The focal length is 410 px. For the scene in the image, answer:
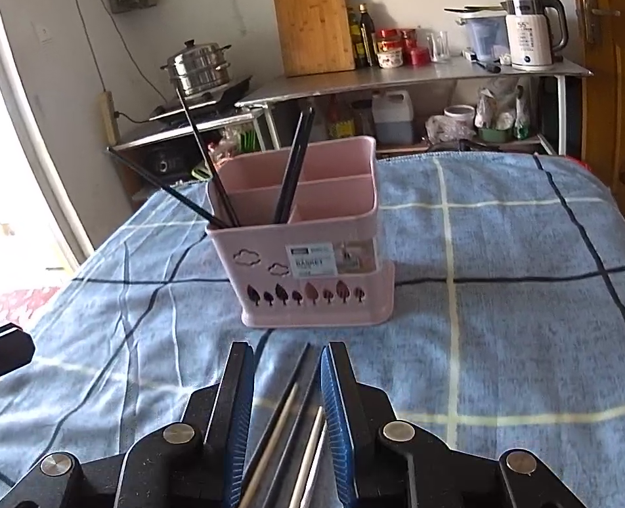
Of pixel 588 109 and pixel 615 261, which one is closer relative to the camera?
pixel 615 261

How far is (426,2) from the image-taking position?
1349 mm

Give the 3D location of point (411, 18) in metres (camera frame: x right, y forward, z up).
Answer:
(0.415, 1.404, 0.947)

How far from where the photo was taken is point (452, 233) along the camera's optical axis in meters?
0.441

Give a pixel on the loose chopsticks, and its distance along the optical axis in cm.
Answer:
(280,477), 24.6 cm

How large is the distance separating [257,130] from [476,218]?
1043mm

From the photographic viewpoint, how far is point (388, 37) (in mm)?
1413

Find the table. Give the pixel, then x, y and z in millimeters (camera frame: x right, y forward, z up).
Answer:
(517,338), at (167, 294, -68)

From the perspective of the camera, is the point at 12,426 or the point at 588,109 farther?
the point at 588,109

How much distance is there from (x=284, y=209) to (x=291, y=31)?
149.7 centimetres

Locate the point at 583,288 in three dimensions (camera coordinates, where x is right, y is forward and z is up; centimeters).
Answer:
(25.6, 31.9, -3.2)

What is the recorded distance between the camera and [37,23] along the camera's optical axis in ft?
3.595

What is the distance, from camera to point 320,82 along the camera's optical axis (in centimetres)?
137.3

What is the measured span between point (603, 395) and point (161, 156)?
173.8 cm

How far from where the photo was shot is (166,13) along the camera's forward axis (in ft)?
5.186

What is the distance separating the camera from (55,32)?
46.62 inches

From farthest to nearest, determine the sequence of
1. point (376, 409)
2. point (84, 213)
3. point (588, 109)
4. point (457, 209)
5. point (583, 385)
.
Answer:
point (84, 213) → point (588, 109) → point (457, 209) → point (583, 385) → point (376, 409)

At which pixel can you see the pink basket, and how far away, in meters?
(306, 266), 0.339 meters

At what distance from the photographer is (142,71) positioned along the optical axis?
5.473 feet

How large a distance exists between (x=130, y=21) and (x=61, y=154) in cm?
77.8
